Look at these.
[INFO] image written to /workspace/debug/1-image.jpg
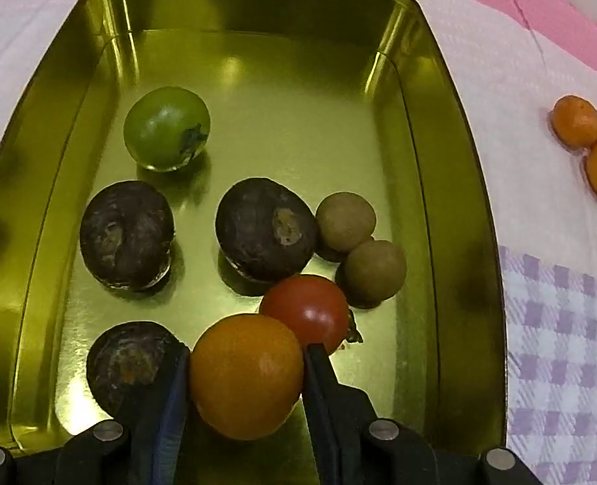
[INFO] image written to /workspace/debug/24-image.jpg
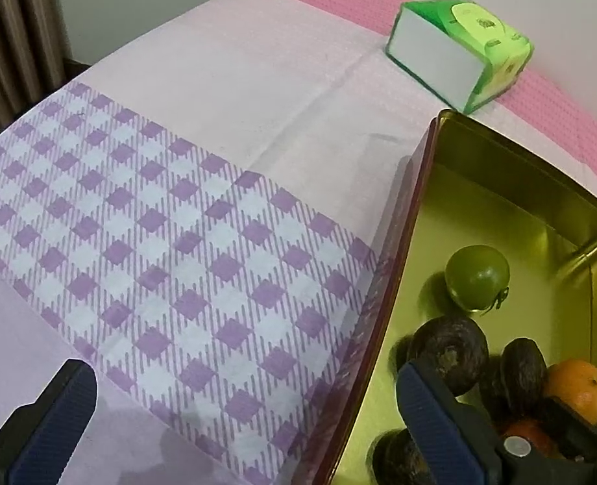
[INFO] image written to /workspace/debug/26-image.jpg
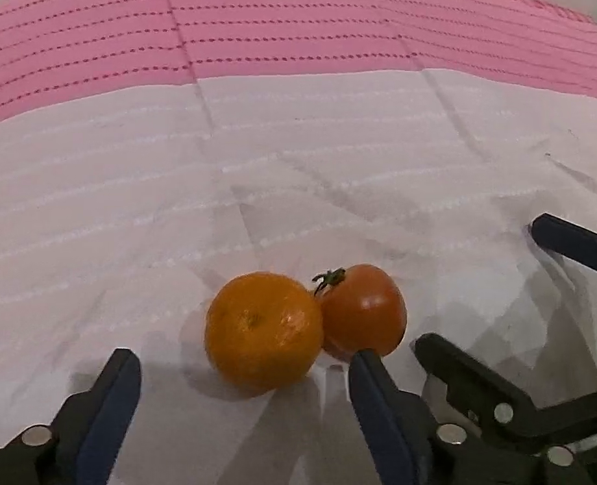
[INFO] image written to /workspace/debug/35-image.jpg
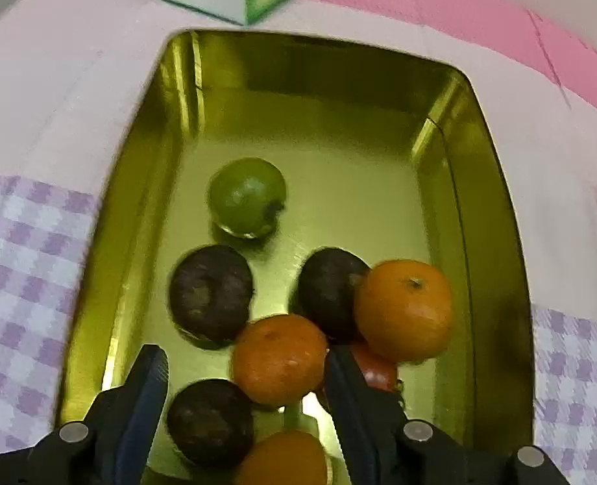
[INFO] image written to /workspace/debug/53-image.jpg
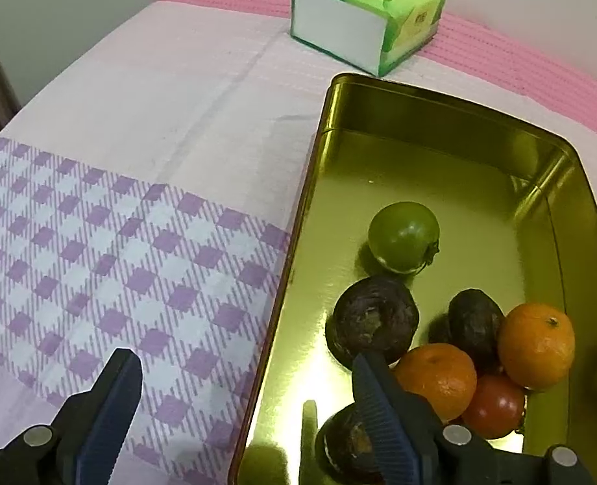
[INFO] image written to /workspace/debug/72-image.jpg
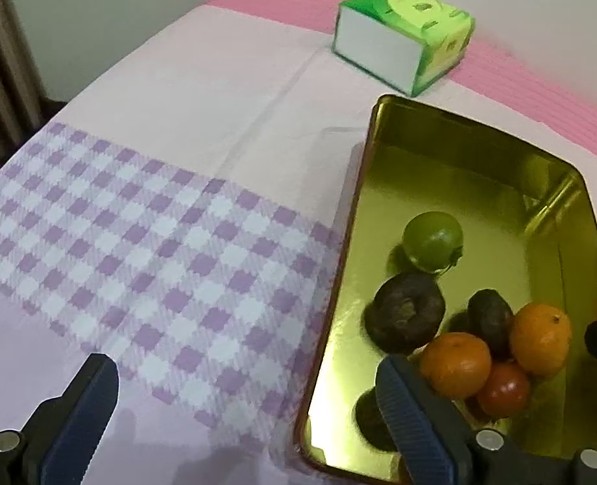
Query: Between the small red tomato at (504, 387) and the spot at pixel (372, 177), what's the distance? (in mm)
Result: 162 mm
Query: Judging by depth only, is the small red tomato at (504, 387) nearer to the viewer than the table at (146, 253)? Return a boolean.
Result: True
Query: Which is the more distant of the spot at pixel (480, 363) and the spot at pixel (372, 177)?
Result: The spot at pixel (372, 177)
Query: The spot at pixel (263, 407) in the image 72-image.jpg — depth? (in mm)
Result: 185 mm
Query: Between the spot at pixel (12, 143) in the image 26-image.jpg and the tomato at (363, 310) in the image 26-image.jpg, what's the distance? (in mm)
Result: 177 mm
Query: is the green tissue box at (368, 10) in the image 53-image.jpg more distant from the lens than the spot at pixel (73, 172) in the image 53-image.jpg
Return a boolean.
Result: True
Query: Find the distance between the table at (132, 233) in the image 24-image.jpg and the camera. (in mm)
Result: 199 mm
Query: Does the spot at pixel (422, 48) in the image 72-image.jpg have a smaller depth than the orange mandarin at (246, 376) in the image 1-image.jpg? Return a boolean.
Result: False
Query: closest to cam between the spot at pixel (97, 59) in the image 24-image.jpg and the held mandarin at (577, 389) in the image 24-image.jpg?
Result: The held mandarin at (577, 389) in the image 24-image.jpg
